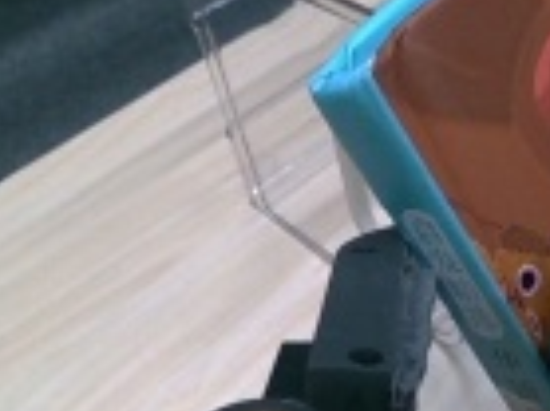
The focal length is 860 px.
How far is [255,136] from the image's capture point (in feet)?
1.28

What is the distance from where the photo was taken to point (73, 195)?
444 mm

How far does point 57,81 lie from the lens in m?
1.67

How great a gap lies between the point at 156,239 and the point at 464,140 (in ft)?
1.08

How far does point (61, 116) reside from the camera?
5.211 feet

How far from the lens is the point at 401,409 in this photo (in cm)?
7.4

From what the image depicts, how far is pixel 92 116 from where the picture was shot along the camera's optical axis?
1570mm

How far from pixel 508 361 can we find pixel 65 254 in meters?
0.34

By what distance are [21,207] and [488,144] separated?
1.254ft

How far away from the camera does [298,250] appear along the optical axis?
386 mm

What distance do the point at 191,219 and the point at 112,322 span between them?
63 millimetres

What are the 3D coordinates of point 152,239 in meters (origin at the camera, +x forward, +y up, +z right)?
(0.410, -0.016, -0.054)

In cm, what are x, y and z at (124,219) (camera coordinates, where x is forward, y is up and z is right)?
(42.4, -0.7, -6.9)

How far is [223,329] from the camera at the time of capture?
14.30 inches

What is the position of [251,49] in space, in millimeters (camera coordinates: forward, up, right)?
(344, 60, -8)

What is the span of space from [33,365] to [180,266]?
72mm

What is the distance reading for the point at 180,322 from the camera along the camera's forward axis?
1.221ft
